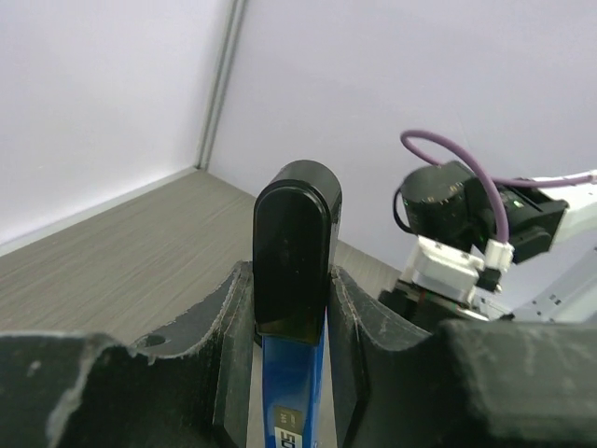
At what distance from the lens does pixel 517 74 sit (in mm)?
680

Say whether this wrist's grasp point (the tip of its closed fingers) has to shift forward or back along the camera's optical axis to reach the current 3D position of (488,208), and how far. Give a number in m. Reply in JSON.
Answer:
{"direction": "forward", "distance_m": 0.192}

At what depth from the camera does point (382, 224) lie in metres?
0.892

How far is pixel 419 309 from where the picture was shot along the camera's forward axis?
0.310 meters

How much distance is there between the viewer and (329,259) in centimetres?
13.1

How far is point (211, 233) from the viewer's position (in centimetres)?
74.5

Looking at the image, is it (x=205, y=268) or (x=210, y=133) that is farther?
(x=210, y=133)

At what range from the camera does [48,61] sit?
1.659ft

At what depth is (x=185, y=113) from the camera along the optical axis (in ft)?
2.794

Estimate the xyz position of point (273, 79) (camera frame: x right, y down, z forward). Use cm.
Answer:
(-6.0, -34.3, 85.7)

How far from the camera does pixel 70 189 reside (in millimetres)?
646

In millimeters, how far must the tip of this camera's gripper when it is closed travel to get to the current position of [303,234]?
30

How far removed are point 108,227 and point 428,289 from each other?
577 mm

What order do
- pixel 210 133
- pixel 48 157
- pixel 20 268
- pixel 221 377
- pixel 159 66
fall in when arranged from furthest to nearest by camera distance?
pixel 210 133, pixel 159 66, pixel 48 157, pixel 20 268, pixel 221 377

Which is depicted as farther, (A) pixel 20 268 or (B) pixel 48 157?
(B) pixel 48 157

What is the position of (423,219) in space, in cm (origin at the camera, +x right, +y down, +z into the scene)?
(11.5, -0.6, 33.7)

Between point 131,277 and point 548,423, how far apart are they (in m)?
0.620

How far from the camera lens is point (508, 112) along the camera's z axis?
710 millimetres

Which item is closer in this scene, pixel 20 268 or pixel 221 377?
pixel 221 377

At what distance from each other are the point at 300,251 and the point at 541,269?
2.912 ft

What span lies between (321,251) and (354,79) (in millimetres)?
753

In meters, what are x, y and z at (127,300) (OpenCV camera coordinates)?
(-0.254, 0.110, 0.539)

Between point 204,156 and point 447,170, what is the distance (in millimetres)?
774

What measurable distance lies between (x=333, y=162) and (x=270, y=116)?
0.191 meters

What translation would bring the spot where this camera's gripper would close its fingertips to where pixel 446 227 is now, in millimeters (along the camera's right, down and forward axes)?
(138, -17, 186)

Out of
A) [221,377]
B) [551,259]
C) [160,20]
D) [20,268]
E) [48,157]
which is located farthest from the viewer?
[551,259]

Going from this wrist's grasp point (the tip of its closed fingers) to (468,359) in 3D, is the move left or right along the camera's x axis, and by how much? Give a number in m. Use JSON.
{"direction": "right", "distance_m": 0.019}
